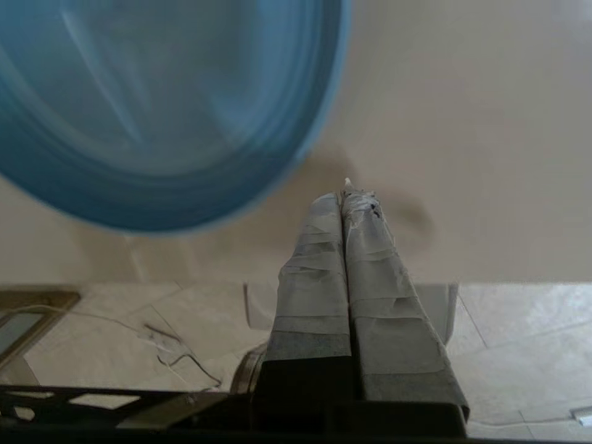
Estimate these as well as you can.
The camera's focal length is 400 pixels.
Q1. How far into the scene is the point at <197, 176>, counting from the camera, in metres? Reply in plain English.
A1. The depth of the point at <197, 176> is 0.193 metres.

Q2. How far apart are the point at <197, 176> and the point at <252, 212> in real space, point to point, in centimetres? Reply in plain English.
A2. From the point at <197, 176> to the point at <252, 212> it is 3.1 centimetres.

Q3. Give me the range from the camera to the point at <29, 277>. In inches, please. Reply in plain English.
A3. The point at <29, 277> has a depth from the camera of 10.2 inches.

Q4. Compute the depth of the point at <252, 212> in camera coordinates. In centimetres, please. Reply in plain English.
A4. The depth of the point at <252, 212> is 19.9 centimetres.

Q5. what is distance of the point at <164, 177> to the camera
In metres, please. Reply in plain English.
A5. The point at <164, 177> lies at roughly 0.198 metres from the camera.

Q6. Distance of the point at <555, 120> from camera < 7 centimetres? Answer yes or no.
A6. No

